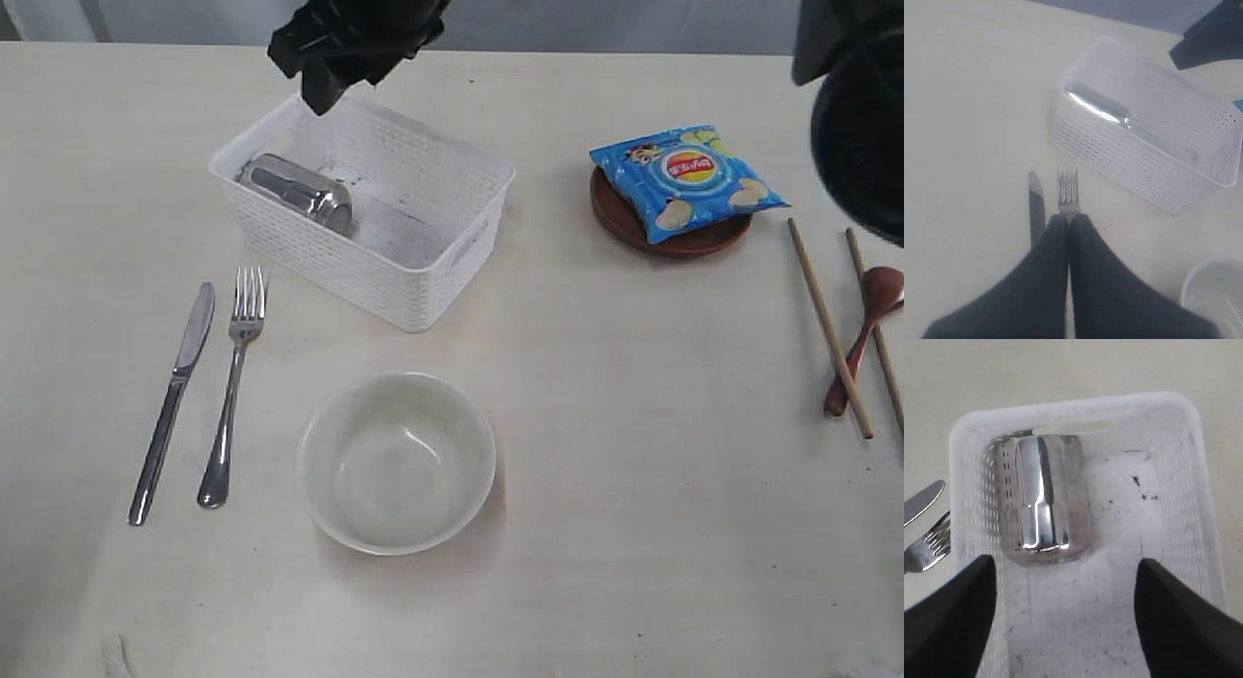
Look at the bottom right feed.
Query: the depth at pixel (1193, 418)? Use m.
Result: roughly 0.201m
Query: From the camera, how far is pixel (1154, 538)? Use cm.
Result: roughly 27.8cm
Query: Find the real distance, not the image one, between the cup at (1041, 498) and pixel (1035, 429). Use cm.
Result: roughly 4.6cm
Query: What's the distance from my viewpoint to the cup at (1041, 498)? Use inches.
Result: roughly 8.9in
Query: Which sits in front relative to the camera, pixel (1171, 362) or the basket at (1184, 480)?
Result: the basket at (1184, 480)
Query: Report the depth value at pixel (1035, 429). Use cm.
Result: roughly 22.6cm
